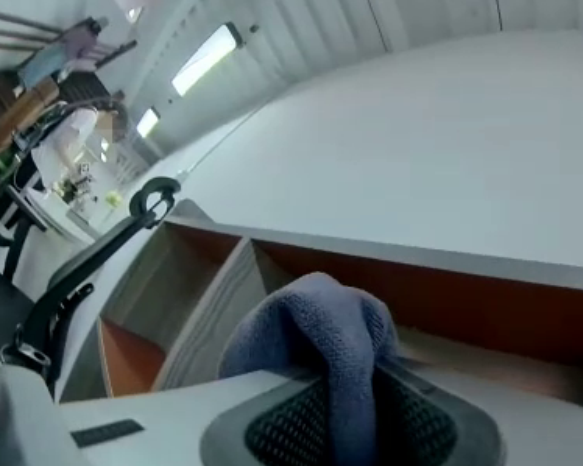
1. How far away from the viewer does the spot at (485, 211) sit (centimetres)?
approximately 22.6cm
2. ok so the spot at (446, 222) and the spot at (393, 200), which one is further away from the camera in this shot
the spot at (393, 200)
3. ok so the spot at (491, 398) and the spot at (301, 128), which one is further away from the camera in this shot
the spot at (301, 128)
